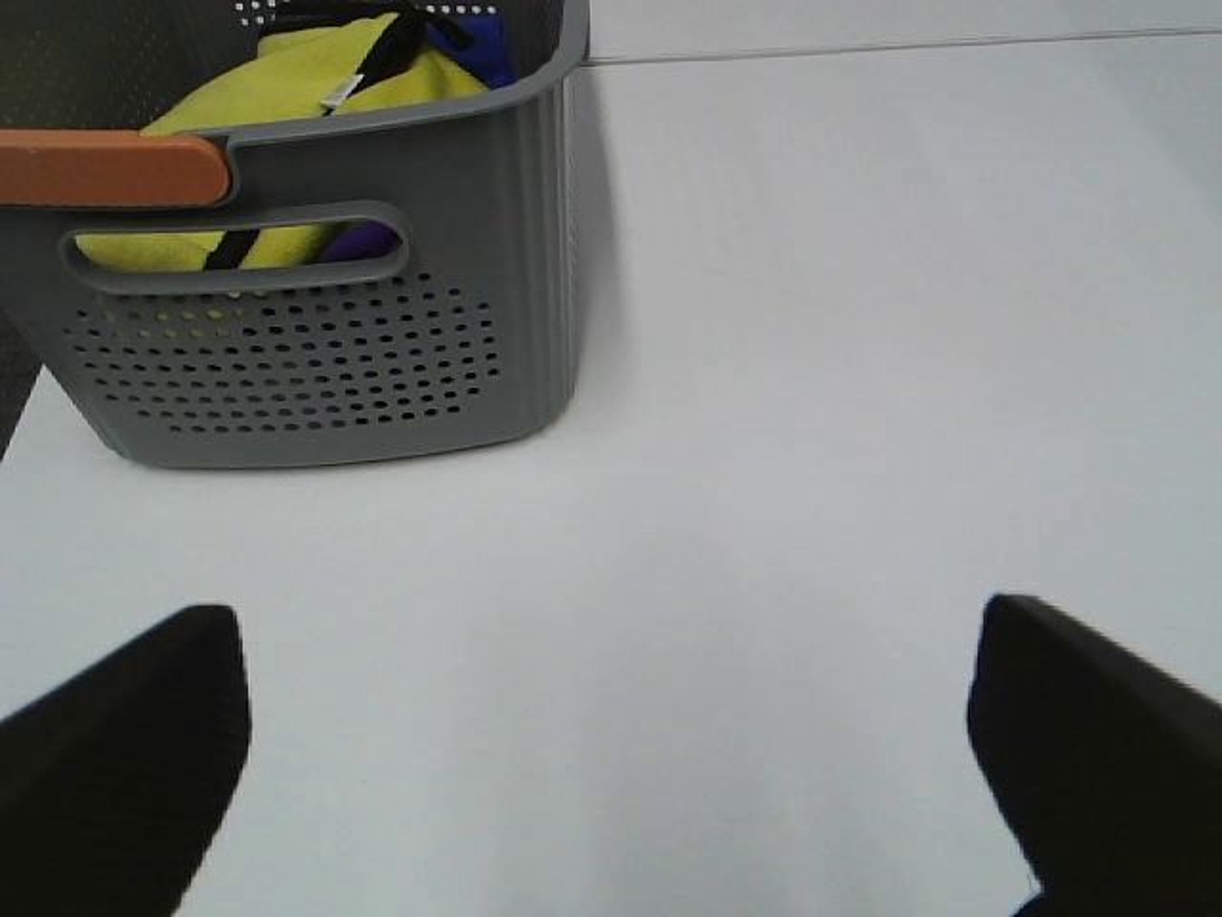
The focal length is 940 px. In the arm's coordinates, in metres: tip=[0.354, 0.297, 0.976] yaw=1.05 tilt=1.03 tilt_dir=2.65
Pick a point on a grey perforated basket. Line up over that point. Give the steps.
Grey perforated basket: pixel (327, 325)
Where the gripper would land: below the picture
Offset right in the picture ≈ -0.108 m
Offset up in the picture ≈ 0.198 m
Picture right, in the arm's axes = (cos(yaw), sin(yaw)) = (cos(1.05), sin(1.05)) = (0.498, 0.867)
Picture up, in the arm's axes = (-sin(yaw), cos(yaw)) = (-0.867, 0.498)
Move = offset right * picture right + offset up * picture up = -0.108 * (0.498, 0.867) + 0.198 * (-0.867, 0.498) = (-0.225, 0.005) m
New position = tip + move = (0.354, 0.297) + (-0.225, 0.005) = (0.129, 0.302) m
Distance to move = sqrt((-0.225)^2 + 0.005^2) = 0.225 m
Lined up to begin with (within 0.02 m)? 0.225 >= 0.02, so no
